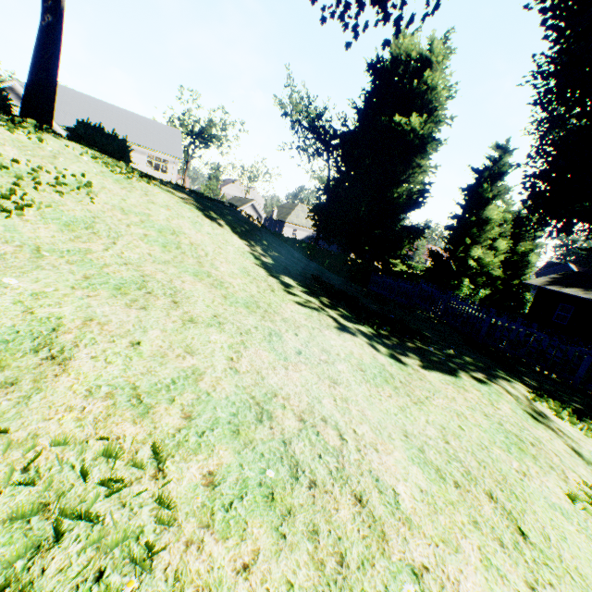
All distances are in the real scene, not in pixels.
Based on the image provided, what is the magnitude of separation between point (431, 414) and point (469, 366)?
8.87ft

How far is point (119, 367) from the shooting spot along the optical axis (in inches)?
79.7

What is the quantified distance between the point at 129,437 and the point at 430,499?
1.92 metres

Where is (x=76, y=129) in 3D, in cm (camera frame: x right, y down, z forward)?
(-869, -660, 1170)

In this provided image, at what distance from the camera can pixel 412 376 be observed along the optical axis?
391cm

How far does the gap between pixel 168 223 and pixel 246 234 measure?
285cm

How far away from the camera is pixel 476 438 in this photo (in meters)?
2.93

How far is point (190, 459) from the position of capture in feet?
5.28

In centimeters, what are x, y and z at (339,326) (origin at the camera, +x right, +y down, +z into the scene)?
(65, 47, 448)

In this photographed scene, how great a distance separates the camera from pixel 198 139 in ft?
199

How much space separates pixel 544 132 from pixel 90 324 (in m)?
35.3

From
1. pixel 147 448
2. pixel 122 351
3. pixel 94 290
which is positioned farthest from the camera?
pixel 94 290

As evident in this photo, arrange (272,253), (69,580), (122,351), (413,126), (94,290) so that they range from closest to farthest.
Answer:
(69,580) → (122,351) → (94,290) → (272,253) → (413,126)

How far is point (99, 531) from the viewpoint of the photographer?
1181 millimetres

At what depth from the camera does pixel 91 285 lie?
2.85 m

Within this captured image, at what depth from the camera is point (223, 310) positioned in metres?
3.45

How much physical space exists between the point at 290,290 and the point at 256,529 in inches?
170

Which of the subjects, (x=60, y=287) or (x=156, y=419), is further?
(x=60, y=287)

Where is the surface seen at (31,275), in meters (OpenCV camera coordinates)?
(-2.35, -0.19, 2.63)

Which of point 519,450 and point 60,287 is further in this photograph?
point 519,450

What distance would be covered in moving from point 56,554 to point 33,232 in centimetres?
343

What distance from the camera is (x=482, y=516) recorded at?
2.01 meters
